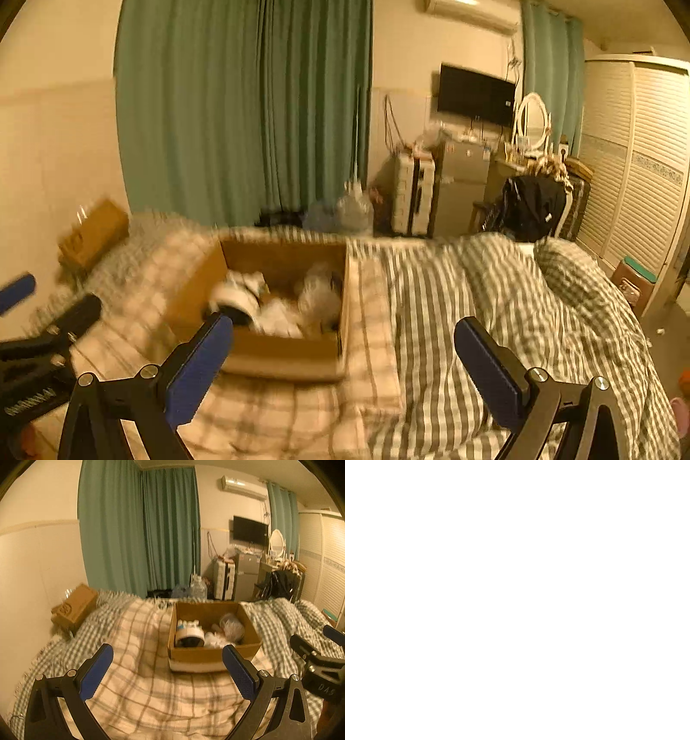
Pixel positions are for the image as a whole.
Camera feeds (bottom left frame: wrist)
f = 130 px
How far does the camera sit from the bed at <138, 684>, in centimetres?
about 27.3 cm
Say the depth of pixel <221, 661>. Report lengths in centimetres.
about 27.0 cm
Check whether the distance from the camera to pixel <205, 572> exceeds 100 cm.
yep
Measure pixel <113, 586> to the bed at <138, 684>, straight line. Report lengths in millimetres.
about 1066 mm
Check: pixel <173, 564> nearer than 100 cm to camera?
nope
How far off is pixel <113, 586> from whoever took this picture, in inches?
about 45.9 in
